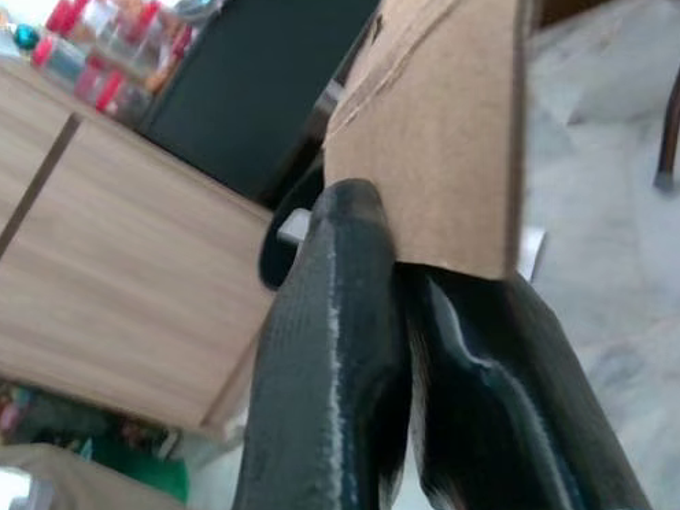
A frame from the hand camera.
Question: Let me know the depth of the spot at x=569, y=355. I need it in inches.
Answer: 2.9 inches

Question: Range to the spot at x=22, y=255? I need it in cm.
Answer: 107.0 centimeters

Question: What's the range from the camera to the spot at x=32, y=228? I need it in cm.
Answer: 106.6 centimeters

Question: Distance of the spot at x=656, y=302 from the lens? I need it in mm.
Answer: 791 millimeters

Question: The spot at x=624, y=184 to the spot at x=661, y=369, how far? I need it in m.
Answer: 0.309 meters

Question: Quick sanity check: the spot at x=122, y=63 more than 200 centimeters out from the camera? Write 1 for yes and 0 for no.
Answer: 0

